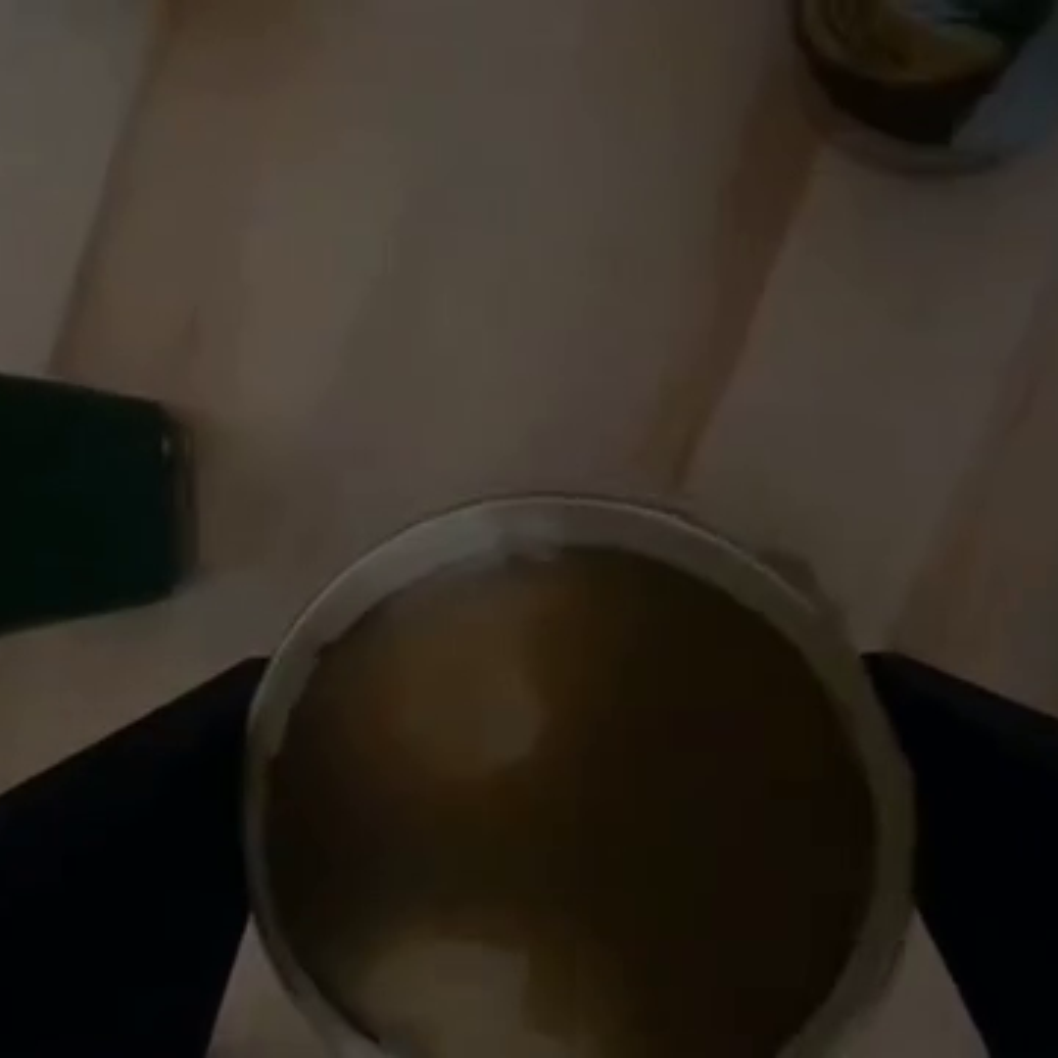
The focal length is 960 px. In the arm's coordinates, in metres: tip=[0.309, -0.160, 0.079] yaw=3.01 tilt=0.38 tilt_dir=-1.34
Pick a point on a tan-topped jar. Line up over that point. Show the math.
Tan-topped jar: at (568, 780)
Going straight down, the gripper lands at: (576, 704)
Error right in the image ≈ 0.001 m
Error up in the image ≈ -0.004 m
Image right, in the arm's axes = (cos(yaw), sin(yaw)) = (cos(3.01), sin(3.01)) = (-0.991, 0.131)
Image up, in the arm's axes = (-sin(yaw), cos(yaw)) = (-0.131, -0.991)
Move = error right × image right + error up × image up = 0.001 × (-0.991, 0.131) + (-0.004) × (-0.131, -0.991) = (0.000, 0.004) m
Target = tip + move = (0.309, -0.160) + (0.000, 0.004) = (0.309, -0.156) m
Distance to move = √(0.000² + 0.004²) = 0.004 m
Lined up before the move (within 0.02 m)? 0.004 < 0.02, so yes
